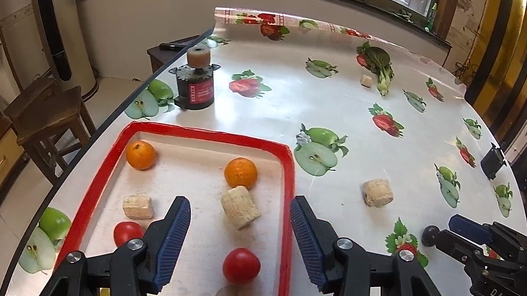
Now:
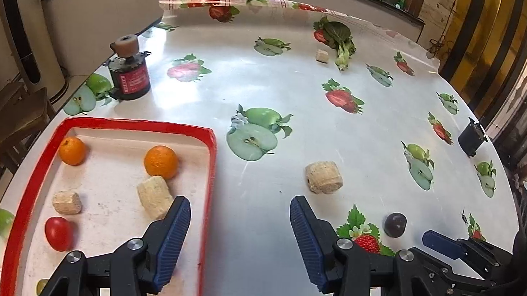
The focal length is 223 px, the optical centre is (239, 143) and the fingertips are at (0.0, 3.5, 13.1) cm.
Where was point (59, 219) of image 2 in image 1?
[131, 224]
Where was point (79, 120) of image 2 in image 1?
[148, 125]
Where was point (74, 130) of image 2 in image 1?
[140, 134]
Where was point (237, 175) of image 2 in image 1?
[306, 188]
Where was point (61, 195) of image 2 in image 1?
[133, 199]
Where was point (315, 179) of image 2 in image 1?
[372, 194]
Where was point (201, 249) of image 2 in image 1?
[282, 255]
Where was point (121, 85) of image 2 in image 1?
[189, 95]
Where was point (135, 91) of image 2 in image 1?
[202, 102]
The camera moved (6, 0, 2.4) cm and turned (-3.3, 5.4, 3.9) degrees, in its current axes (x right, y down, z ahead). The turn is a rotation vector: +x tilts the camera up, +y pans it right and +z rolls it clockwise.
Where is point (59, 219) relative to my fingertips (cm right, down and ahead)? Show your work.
Match in image 1: (131, 224)
Lens distortion: too large to triangulate
Depth by eye: about 14.9 cm
Right of the camera: about -17.0 cm
Down from the camera: about 7.2 cm
From the fingertips = (right, down, depth) - fingertips = (-17.0, 7.2, 14.9) - (0.0, 3.5, 13.1) = (-17.0, 3.7, 1.8) cm
Would the fingertips close on that exact spot? no
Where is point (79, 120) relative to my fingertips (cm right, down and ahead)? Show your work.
Match in image 1: (148, 125)
Lens distortion: too large to triangulate
Depth by eye: about 22.5 cm
Right of the camera: about -20.0 cm
Down from the camera: about -2.9 cm
From the fingertips = (right, down, depth) - fingertips = (-20.0, -2.9, 22.5) - (0.0, 3.5, 13.1) = (-20.0, -6.4, 9.4) cm
Would the fingertips close on that exact spot? no
